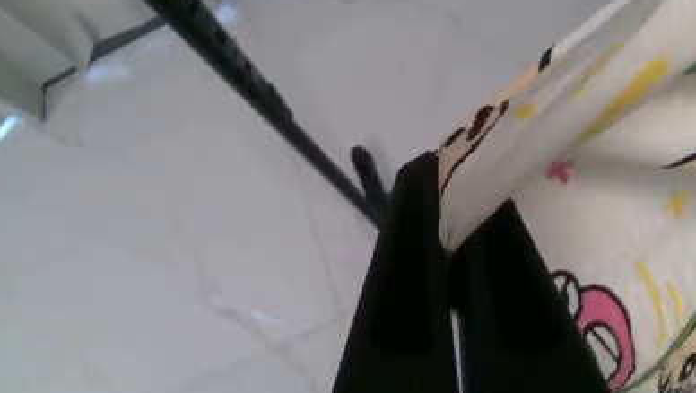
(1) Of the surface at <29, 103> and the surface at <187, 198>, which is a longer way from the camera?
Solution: The surface at <29, 103>.
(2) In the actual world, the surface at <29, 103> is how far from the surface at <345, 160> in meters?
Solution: 0.84 meters.
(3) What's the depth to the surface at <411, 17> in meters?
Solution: 1.25 meters.
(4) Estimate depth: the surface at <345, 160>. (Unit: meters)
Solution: 1.18 meters.
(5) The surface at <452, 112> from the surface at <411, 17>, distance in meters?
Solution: 0.26 meters.
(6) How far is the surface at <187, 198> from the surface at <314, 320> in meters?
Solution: 0.41 meters.
